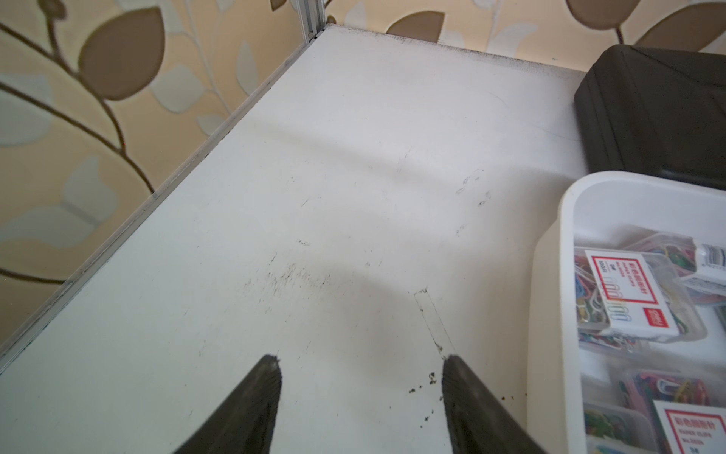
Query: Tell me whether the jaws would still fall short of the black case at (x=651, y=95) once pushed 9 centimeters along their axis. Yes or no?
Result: Yes.
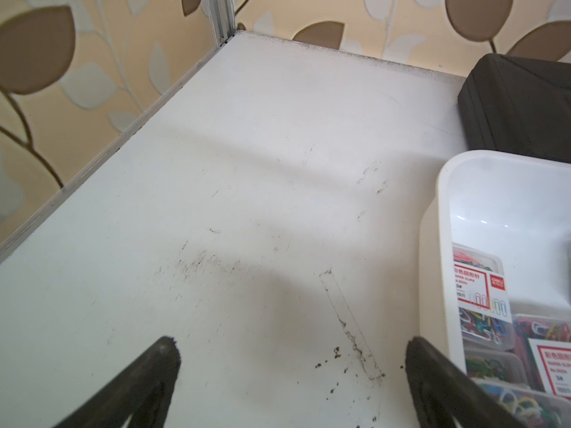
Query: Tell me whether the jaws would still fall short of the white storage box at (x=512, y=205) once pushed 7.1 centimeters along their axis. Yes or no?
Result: Yes.
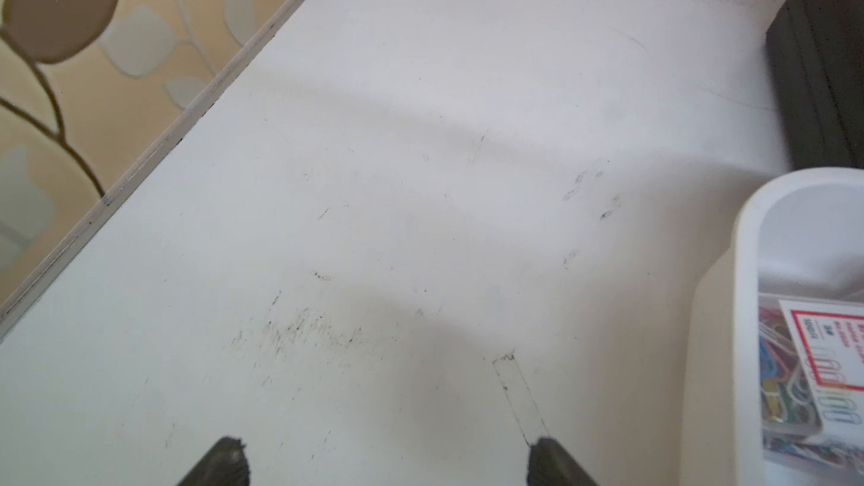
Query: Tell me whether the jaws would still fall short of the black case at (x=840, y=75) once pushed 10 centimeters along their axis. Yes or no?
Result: Yes.
